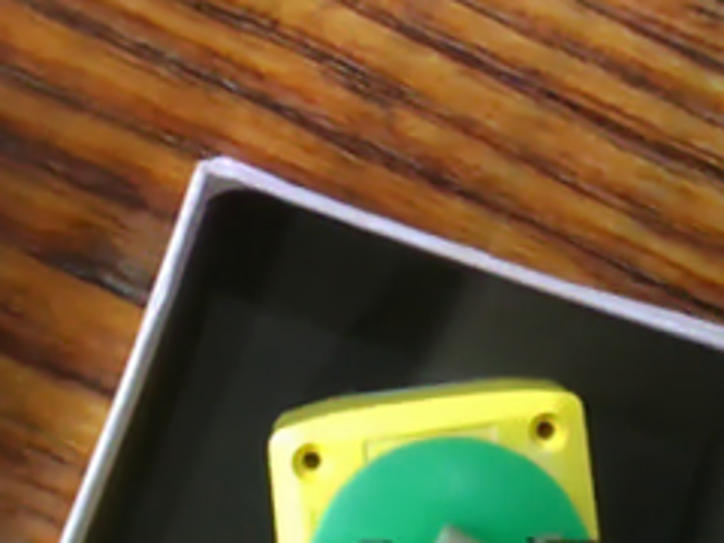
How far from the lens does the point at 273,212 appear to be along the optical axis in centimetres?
36.3

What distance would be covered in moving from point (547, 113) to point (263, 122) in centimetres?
7.7

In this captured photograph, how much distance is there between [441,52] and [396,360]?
0.085 meters

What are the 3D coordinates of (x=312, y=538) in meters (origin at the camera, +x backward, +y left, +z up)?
(-0.292, 0.010, -0.056)

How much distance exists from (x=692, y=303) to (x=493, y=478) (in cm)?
11.5

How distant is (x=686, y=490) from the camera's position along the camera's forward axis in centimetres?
35.4

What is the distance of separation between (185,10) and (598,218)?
126 millimetres

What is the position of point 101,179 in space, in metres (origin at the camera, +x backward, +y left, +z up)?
(-0.373, 0.070, 0.025)

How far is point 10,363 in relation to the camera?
372 mm

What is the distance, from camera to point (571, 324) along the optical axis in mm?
357

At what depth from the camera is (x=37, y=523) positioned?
0.370 meters

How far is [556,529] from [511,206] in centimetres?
11.9

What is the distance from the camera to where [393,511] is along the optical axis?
10.72 inches

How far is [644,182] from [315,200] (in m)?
0.112

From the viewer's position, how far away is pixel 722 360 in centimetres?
35.1

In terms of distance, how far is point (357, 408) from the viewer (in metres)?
0.295

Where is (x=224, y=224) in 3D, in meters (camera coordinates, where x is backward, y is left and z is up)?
(-0.361, 0.036, 0.012)

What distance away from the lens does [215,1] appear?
1.223 feet
